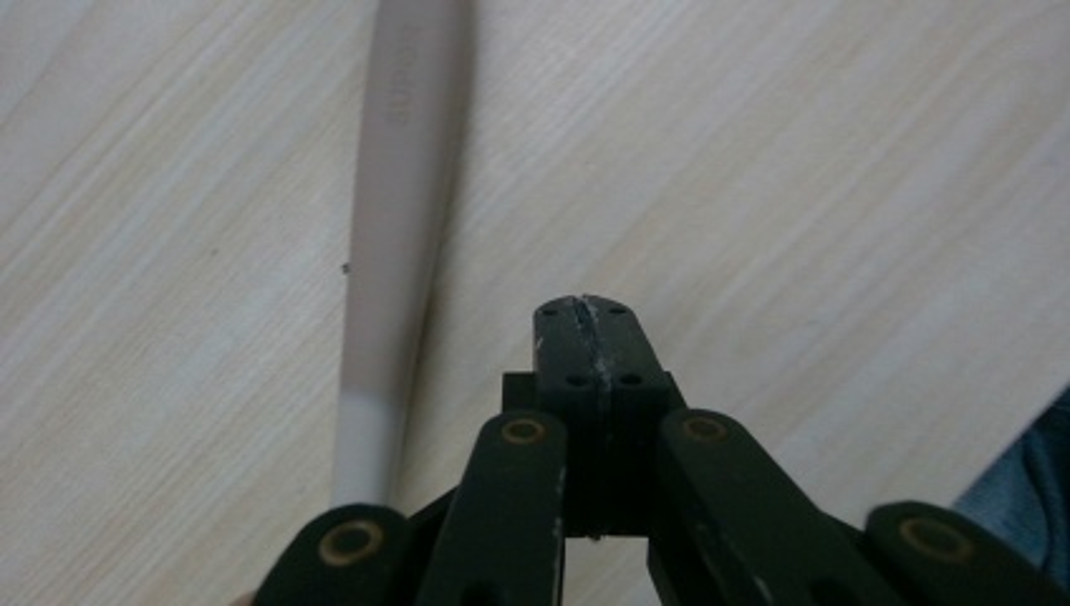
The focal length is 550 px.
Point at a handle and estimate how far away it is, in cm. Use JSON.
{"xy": [394, 190], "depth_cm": 13.6}
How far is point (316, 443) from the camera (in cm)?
14.3
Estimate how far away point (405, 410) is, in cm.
13.8
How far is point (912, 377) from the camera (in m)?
0.14
